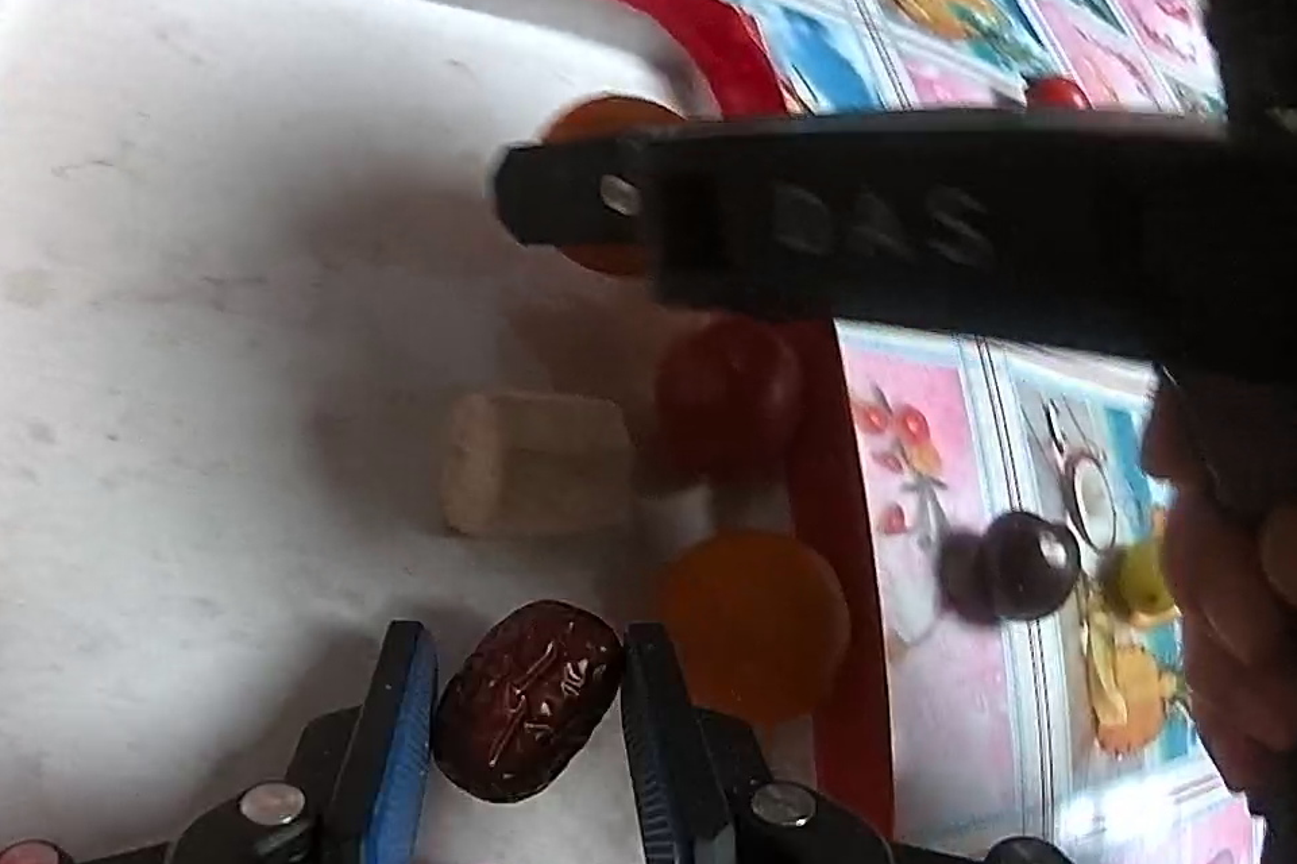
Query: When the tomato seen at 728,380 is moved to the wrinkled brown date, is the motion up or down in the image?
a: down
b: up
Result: a
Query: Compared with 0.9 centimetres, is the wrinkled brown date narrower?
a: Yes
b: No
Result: b
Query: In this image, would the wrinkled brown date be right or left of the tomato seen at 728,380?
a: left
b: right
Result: a
